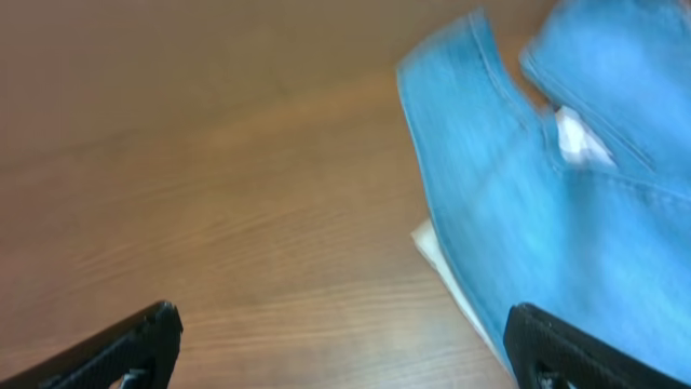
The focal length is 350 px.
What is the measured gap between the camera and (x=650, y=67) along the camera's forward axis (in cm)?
43.4

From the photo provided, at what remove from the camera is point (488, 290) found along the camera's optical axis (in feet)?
1.100

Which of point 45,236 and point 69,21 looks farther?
point 45,236

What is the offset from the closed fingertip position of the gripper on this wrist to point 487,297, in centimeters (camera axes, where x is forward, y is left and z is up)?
(23.8, -13.9, -6.5)

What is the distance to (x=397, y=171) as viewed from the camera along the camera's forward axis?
0.463m

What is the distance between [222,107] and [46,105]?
11.51 inches

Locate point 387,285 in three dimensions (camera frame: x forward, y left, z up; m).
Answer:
(0.368, -0.047, -0.097)

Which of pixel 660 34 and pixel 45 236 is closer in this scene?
pixel 660 34

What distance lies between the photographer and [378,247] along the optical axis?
39.9cm

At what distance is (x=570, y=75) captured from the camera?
1.560 ft

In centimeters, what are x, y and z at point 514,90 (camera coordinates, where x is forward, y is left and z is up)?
(49.6, -24.5, 14.6)

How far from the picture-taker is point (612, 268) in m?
0.309

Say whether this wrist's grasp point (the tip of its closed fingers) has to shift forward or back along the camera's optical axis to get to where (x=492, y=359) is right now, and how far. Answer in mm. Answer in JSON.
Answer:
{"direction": "forward", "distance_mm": 207}

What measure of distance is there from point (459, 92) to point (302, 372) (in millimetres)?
426

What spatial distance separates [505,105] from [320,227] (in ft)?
1.000

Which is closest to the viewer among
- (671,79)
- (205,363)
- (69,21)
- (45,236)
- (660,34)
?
(205,363)

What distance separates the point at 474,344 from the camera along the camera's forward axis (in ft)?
1.025

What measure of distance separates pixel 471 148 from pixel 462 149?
0.42 inches

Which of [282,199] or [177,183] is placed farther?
[177,183]

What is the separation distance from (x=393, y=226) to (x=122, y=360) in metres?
0.356

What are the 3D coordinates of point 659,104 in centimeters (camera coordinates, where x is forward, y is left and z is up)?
(40.4, -36.9, 10.3)

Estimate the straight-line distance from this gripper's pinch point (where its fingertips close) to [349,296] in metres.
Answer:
0.286

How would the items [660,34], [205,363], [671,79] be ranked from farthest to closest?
[660,34]
[671,79]
[205,363]

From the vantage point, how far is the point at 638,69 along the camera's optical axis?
0.437 m

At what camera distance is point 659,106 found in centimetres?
40.3

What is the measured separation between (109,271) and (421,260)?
41.8cm

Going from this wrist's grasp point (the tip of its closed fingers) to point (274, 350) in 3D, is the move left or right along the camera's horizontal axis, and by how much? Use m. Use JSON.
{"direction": "left", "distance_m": 0.068}
